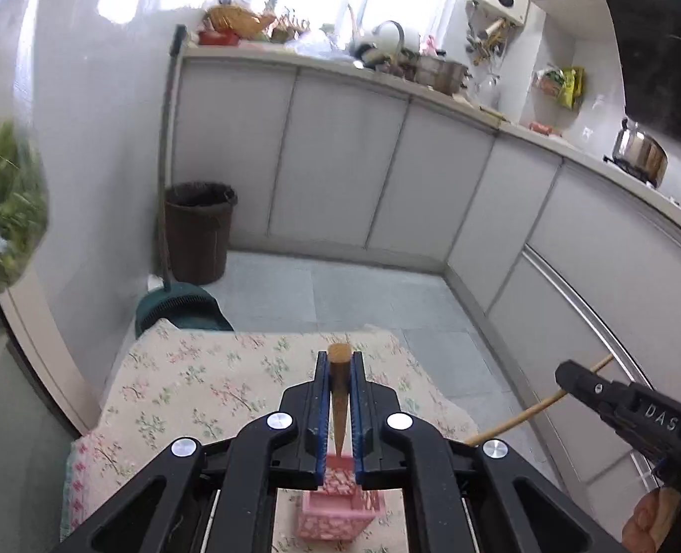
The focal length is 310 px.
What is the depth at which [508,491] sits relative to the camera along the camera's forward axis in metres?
0.049

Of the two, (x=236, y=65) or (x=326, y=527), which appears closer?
(x=326, y=527)

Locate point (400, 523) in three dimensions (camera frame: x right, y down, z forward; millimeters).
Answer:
(77, 319, 298)

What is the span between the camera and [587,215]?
26.06 inches

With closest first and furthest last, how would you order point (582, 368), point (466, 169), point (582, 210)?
point (582, 368), point (582, 210), point (466, 169)

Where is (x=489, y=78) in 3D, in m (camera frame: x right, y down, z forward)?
(0.830, -1.123, 1.311)

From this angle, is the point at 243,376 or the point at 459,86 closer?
the point at 243,376

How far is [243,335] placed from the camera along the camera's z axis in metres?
0.504

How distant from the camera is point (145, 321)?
0.719 meters

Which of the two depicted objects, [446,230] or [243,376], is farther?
[446,230]

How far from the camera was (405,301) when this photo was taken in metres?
1.214

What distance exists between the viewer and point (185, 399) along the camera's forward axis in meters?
0.376

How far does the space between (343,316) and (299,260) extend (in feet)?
1.179

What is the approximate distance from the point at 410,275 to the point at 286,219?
623 millimetres

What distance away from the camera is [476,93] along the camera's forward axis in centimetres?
133.2

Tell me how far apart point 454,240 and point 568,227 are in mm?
633

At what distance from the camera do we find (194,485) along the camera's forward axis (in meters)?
0.054

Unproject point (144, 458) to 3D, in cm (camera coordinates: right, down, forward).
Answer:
(-25.4, 23.2, 28.6)

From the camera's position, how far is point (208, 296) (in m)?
0.833

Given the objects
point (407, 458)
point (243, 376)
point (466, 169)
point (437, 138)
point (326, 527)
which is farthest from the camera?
point (466, 169)

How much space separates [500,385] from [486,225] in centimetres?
62.7

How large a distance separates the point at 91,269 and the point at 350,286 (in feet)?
3.001

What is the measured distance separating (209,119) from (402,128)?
2.271 ft
